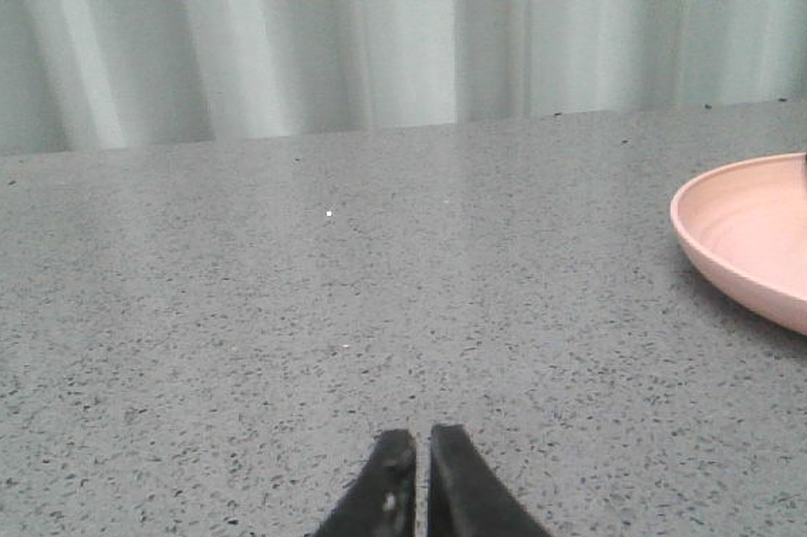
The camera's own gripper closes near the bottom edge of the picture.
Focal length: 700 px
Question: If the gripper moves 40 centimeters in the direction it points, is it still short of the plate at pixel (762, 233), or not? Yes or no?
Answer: no

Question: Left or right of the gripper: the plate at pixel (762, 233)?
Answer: Looks like right.

